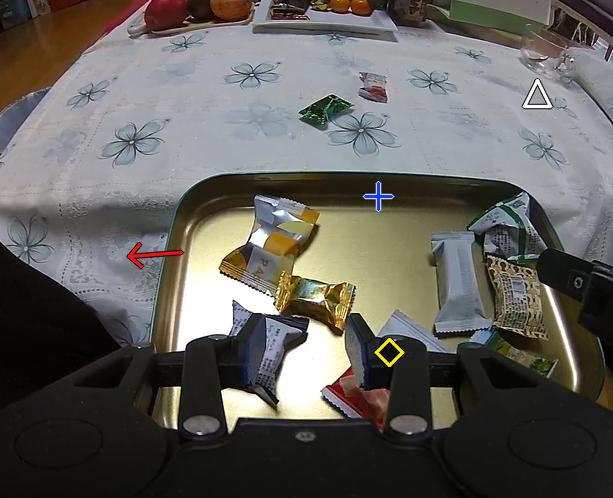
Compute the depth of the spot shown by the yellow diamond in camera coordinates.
roughly 10.5 cm

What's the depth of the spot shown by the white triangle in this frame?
roughly 46.6 cm

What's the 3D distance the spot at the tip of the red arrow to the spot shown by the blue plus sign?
roughly 24.4 cm

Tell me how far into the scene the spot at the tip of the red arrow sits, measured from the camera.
roughly 31.8 cm

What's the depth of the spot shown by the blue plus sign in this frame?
roughly 29.3 cm

